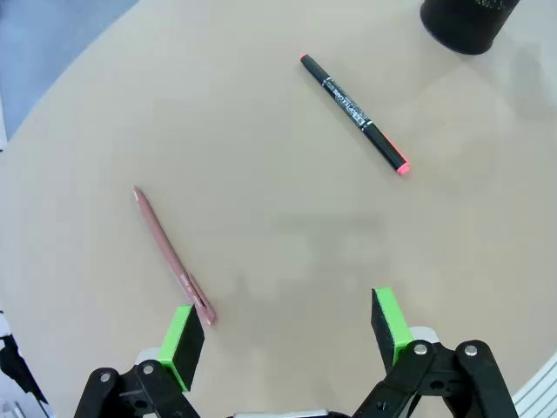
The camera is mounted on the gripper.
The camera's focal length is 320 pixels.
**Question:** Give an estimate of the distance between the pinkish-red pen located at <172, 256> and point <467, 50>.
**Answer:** 33.8cm

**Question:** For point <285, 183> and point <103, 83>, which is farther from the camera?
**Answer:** point <103, 83>

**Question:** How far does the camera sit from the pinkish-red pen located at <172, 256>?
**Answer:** 26.7cm

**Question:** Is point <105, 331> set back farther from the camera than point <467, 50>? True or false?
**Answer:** true

